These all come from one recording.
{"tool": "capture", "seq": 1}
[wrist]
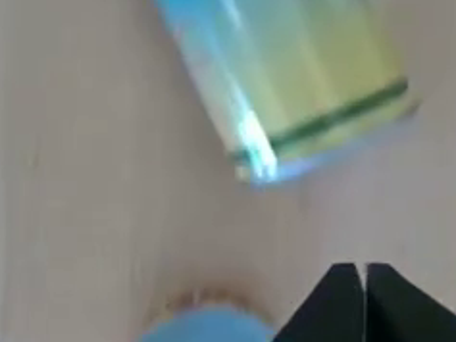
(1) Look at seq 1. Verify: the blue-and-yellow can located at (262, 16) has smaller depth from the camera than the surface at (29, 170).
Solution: Yep.
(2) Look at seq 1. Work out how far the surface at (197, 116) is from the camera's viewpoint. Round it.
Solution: 25 centimetres.
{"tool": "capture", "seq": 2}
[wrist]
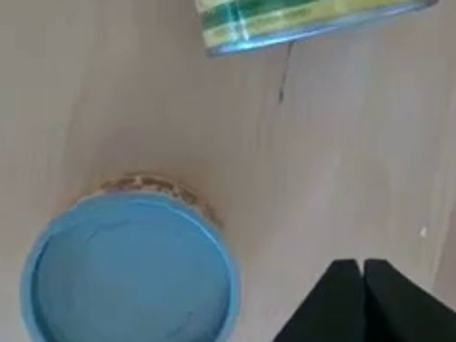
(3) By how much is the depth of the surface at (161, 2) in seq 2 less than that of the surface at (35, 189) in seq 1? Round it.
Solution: 4 centimetres.
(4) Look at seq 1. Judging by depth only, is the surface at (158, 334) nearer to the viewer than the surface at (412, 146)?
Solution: Yep.
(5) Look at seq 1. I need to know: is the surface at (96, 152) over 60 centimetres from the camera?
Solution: Nope.
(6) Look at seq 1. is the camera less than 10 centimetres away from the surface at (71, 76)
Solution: Nope.
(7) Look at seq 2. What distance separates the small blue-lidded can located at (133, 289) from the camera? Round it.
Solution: 19 centimetres.
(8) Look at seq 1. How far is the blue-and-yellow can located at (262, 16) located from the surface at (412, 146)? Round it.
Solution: 10 centimetres.
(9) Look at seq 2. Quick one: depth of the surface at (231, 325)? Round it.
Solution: 19 centimetres.
